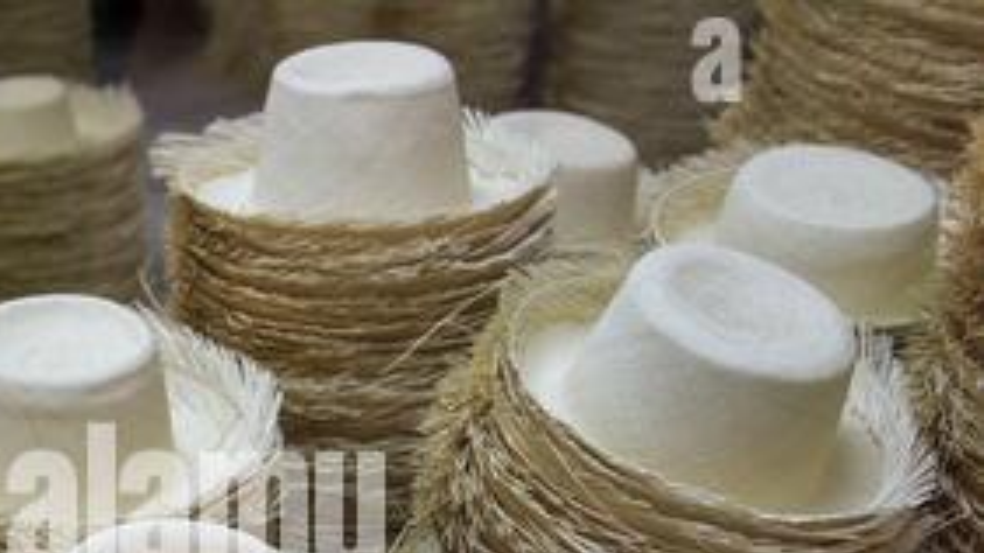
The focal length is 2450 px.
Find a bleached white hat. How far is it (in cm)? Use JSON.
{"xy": [716, 383], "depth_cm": 192.3}
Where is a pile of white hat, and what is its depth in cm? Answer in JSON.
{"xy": [642, 512], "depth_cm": 192.4}
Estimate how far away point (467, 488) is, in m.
2.063
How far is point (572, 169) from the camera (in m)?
2.899
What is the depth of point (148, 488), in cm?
213.6
